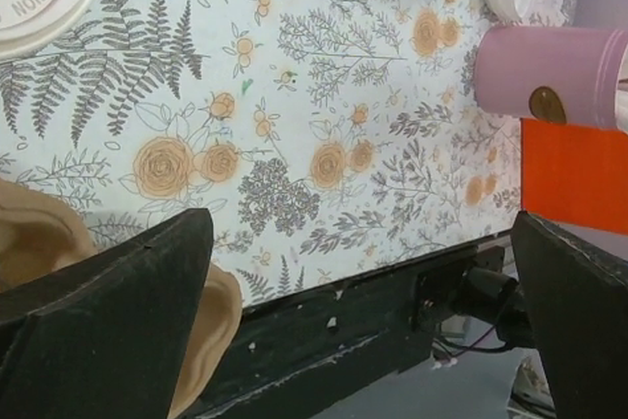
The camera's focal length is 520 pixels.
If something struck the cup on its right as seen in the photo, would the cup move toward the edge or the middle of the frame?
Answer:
The middle.
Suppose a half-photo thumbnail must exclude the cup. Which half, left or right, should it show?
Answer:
Left.
